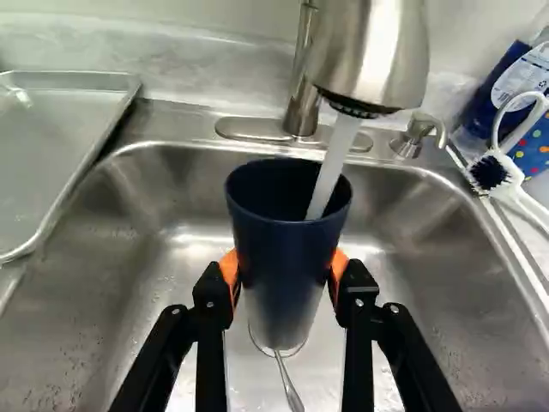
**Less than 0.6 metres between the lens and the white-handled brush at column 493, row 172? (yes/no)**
yes

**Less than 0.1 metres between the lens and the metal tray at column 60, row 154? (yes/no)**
no

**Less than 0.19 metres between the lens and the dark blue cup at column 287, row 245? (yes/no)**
yes

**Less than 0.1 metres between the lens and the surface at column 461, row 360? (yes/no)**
no

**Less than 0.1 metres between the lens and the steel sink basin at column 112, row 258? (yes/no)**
no

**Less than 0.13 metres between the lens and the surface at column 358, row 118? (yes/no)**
yes

